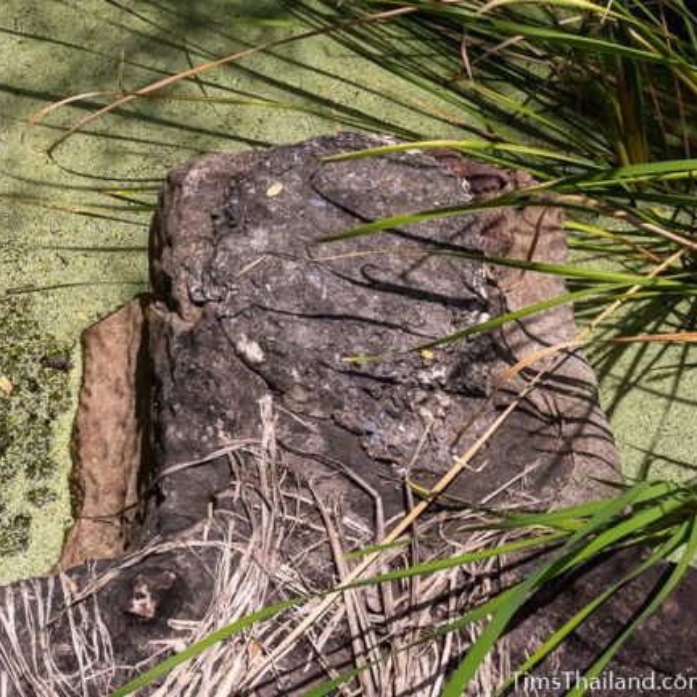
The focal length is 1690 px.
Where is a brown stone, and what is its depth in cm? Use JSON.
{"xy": [108, 438], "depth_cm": 179.0}
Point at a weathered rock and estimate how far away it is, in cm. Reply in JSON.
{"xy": [343, 311], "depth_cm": 160.9}
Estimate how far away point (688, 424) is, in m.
1.844
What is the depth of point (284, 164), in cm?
170.2
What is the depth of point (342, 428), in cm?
157.3
